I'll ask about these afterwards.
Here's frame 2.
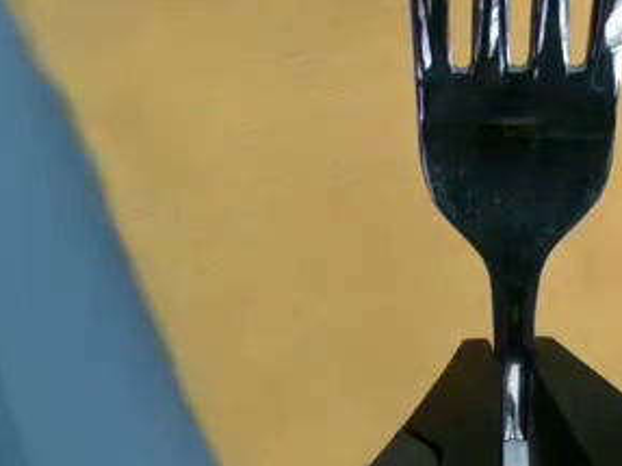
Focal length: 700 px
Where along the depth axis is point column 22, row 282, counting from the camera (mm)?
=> Its depth is about 140 millimeters.
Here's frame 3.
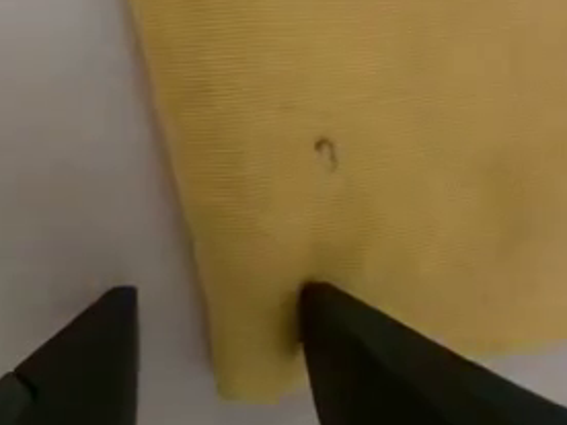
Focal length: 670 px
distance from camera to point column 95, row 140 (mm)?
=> Its depth is about 103 millimeters.
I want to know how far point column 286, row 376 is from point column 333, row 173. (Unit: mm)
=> Close to 36 millimeters.
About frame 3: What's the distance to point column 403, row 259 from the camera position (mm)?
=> Estimated at 125 millimeters.
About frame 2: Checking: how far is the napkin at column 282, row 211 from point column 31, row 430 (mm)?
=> Best guess: 64 millimeters.
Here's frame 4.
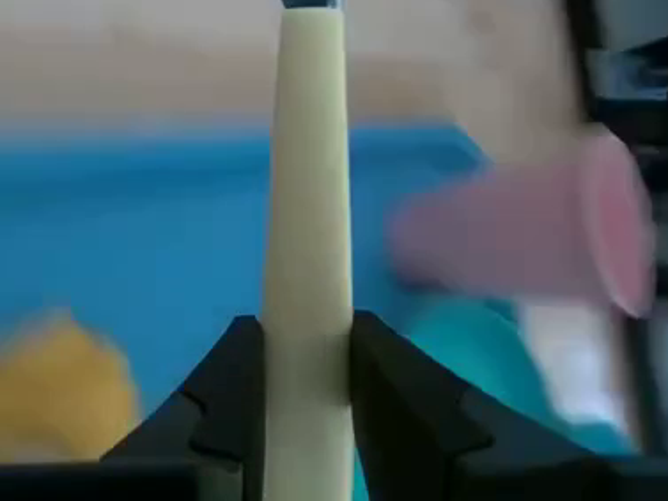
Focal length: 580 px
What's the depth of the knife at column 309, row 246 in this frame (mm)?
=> The camera is 105 millimeters from the knife at column 309, row 246.
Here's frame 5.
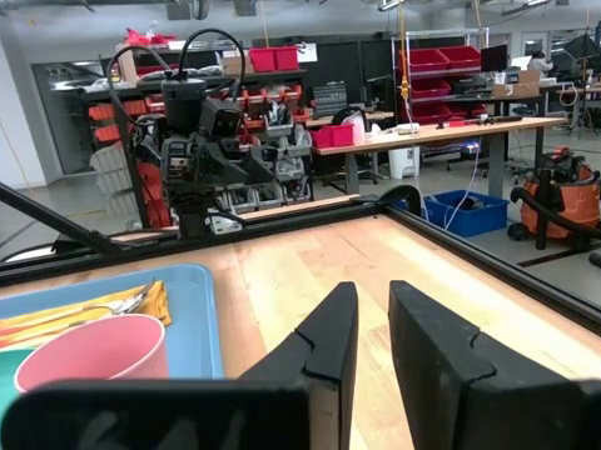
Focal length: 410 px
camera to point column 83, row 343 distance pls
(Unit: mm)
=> Roughly 279 millimeters.
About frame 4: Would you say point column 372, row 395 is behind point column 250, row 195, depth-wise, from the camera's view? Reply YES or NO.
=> NO
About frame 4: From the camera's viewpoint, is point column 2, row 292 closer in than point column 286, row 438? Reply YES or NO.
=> NO
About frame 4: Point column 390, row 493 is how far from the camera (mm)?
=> It's about 79 millimeters away.
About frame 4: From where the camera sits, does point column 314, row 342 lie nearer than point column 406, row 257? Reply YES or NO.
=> YES
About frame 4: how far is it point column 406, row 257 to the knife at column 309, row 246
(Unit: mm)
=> Around 227 millimeters.
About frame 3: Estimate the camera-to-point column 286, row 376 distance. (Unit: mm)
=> Around 118 millimeters.
